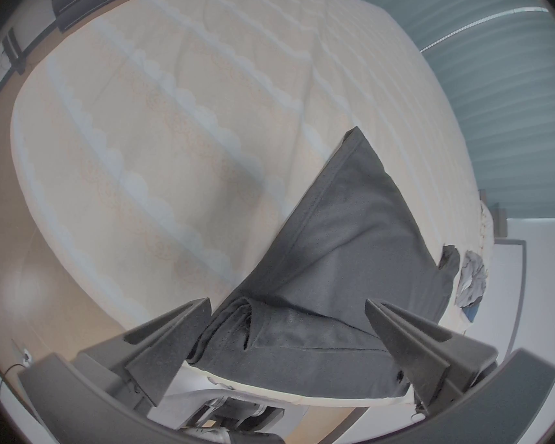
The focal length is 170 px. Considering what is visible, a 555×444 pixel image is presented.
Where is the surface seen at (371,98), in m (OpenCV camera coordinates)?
(0.145, -0.195, 0.203)

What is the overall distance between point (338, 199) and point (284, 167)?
63 millimetres

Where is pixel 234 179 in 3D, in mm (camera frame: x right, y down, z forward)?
(-35, -34, 132)

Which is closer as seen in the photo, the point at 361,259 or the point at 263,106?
the point at 263,106

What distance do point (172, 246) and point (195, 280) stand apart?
31 mm

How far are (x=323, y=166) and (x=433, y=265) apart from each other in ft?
1.14

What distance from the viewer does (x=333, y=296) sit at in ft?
0.54

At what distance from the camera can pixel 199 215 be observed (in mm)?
122

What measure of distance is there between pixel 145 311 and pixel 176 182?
0.11 metres

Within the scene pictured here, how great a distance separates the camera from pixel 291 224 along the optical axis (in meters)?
0.15

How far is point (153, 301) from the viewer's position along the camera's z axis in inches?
4.26

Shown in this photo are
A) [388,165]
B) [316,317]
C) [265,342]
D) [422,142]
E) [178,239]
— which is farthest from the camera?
[422,142]

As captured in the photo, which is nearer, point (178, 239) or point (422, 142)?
point (178, 239)

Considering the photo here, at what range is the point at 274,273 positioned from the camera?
0.14 meters

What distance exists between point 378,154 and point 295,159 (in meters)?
0.14

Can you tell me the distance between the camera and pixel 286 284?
0.14 meters

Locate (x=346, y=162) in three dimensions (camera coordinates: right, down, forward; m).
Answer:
(0.072, -0.063, 0.164)

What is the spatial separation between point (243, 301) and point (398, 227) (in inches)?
8.81

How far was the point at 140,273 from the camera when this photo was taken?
0.344 ft

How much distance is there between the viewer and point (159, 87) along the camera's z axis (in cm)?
10.3

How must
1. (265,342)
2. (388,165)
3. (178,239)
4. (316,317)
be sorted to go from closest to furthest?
1. (178,239)
2. (265,342)
3. (316,317)
4. (388,165)

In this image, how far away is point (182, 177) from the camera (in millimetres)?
117

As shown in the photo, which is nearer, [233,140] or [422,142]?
[233,140]
